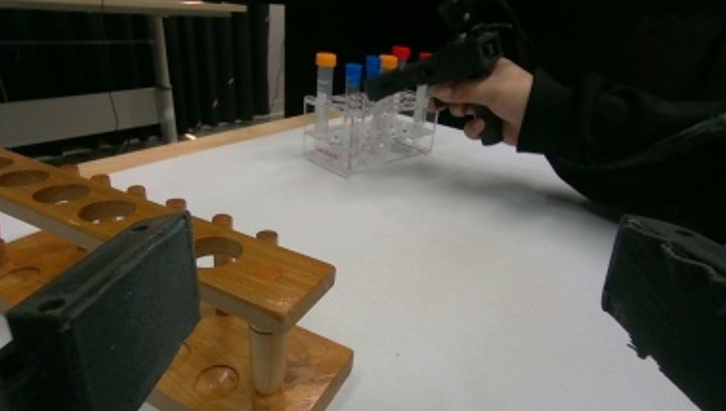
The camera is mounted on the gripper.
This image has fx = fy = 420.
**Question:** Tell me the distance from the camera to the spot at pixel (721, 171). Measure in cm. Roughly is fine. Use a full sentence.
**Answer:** The image puts the spot at pixel (721, 171) at a depth of 34 cm.

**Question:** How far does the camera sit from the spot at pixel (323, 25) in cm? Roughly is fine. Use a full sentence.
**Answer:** The camera's distance to the spot at pixel (323, 25) comes out to 157 cm.

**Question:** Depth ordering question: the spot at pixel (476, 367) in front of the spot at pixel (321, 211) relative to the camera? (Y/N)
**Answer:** Y

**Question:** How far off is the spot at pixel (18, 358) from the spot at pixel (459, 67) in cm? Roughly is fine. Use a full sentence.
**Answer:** The vector from the spot at pixel (459, 67) to the spot at pixel (18, 358) has a length of 39 cm.

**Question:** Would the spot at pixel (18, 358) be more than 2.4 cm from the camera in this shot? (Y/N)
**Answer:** Y

